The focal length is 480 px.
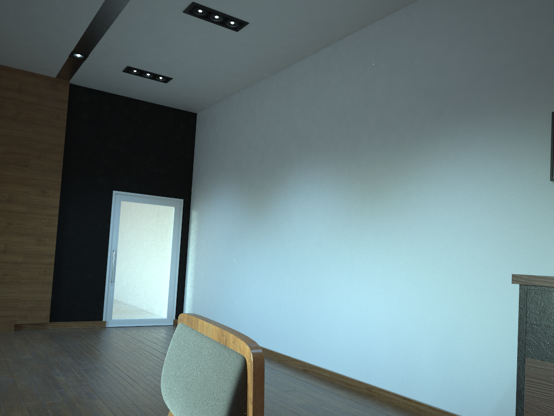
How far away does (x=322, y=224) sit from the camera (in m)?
5.35

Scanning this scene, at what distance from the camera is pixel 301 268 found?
561 cm

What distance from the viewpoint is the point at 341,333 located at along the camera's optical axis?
16.3ft

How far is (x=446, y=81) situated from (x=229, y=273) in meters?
4.09

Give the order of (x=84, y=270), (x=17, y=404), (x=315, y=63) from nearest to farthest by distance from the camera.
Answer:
(x=17, y=404) < (x=315, y=63) < (x=84, y=270)

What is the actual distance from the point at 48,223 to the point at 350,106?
4.72m

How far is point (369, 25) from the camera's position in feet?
16.4

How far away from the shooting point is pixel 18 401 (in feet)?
12.4

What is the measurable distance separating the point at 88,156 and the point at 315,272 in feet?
14.0

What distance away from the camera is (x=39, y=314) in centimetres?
694

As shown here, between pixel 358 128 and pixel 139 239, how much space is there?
444 cm

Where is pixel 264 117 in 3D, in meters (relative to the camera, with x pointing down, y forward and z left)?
(-1.55, 6.57, 0.17)

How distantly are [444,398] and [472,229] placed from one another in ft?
4.53

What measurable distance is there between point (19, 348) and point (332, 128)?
14.7ft

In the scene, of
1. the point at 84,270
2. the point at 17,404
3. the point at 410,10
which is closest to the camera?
the point at 17,404

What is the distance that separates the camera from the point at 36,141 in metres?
6.96

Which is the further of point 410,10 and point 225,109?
point 225,109

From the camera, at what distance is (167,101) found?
7891mm

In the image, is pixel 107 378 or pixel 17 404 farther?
pixel 107 378

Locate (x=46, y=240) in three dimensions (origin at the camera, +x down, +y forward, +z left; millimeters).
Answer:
(155, 7006, 3373)

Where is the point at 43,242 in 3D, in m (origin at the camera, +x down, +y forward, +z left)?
(0.18, 6.98, 3.41)

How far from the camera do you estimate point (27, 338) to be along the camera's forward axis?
631 centimetres

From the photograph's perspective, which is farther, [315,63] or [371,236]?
[315,63]
